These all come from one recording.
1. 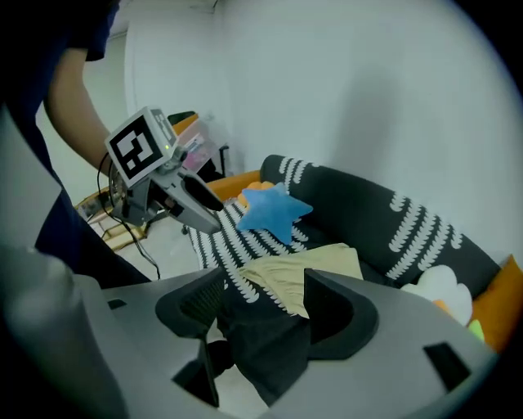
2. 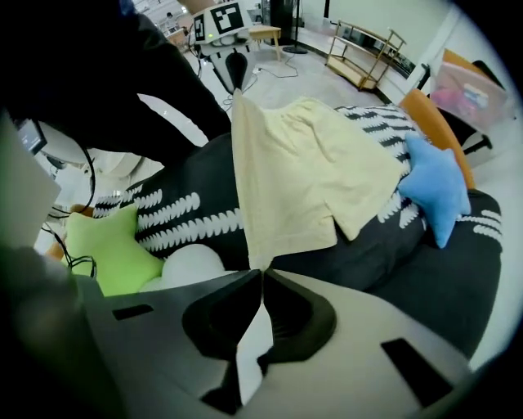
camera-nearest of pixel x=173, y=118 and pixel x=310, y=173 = pixel x=310, y=173
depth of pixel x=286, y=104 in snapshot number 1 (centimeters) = 58.9
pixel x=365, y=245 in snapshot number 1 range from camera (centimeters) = 38.6
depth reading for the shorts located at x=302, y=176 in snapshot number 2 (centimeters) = 25.0
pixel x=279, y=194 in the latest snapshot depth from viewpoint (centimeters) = 24.8
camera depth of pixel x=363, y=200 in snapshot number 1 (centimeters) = 38.9
